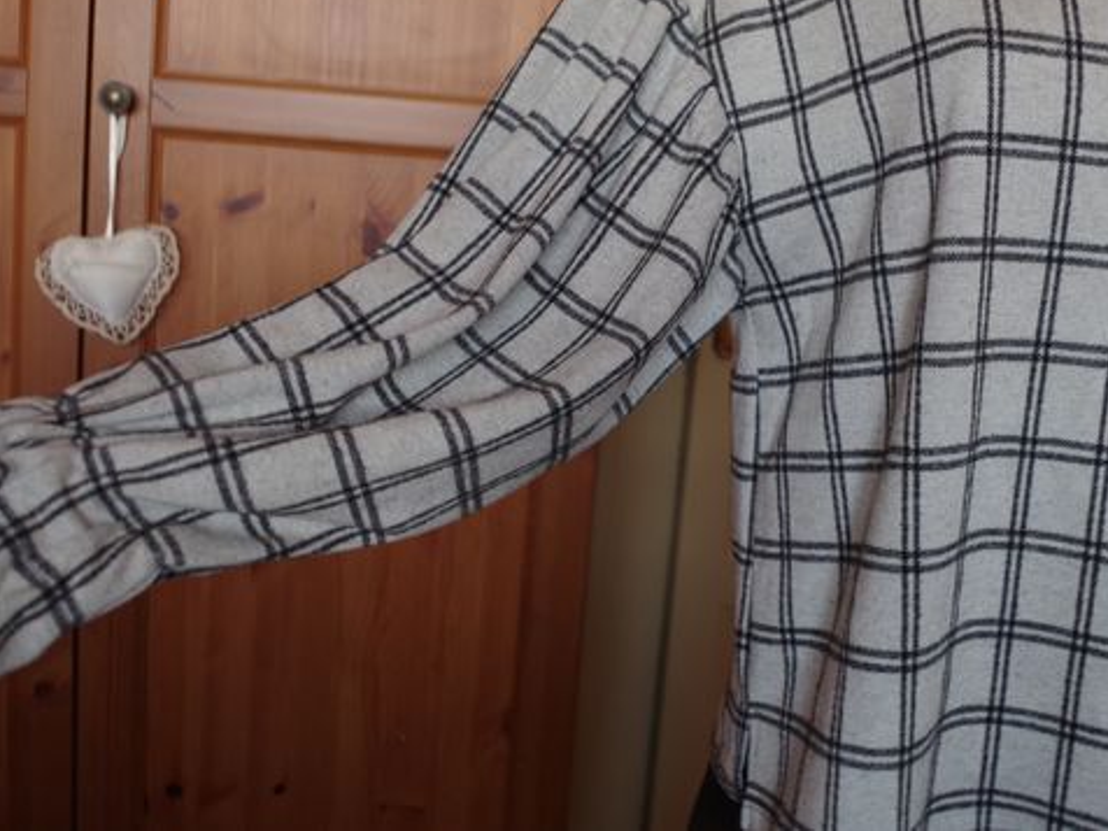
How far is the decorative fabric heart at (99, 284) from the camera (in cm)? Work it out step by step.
Edges: (34, 272), (180, 272)
True span: about 12.4 cm
Apparent span = 180 - 34 = 146 px
Focal length: about 1360 px
Depth = focal length * true span / apparent span = 1360 * 12.4 / 146 = 115.5 cm
